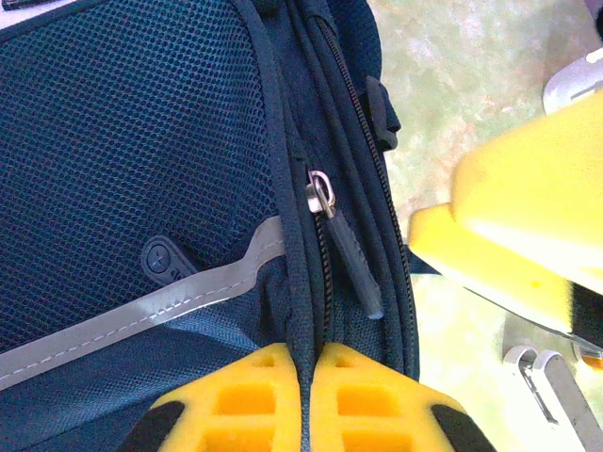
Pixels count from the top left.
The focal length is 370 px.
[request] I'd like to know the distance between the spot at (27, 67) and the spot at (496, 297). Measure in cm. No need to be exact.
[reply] 18 cm.
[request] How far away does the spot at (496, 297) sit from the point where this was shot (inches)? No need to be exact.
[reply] 5 in.
